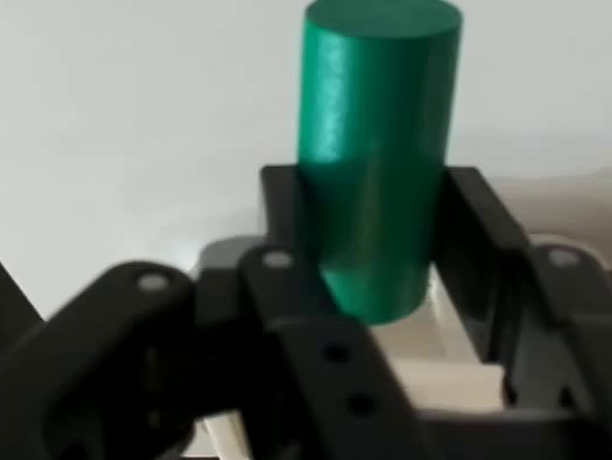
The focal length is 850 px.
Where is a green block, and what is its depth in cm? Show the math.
Position in the image: (378, 76)
Endpoints: (298, 147), (443, 163)
Apparent span = sqrt((443 - 298)^2 + (163 - 147)^2) = 146 px
Physical span: about 2.7 cm
Depth = focal length * physical span / apparent span = 850 * 2.7 / 146 = 15.7 cm
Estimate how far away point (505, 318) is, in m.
0.14
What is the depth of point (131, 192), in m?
0.46
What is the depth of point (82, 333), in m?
0.11
